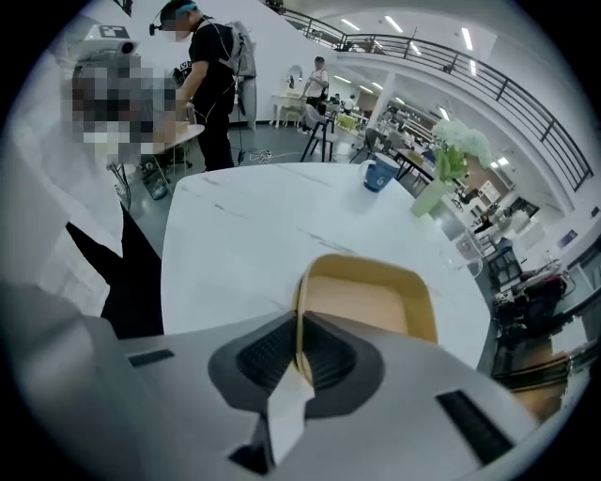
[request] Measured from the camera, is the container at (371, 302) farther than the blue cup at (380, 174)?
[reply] no
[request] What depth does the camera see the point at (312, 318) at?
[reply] The point at (312, 318) sits about 98 millimetres away.
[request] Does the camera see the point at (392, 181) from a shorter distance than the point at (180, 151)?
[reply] yes
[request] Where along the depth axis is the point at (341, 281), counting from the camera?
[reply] Depth: 160 millimetres.
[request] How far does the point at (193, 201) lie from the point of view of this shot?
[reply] Roughly 236 millimetres.
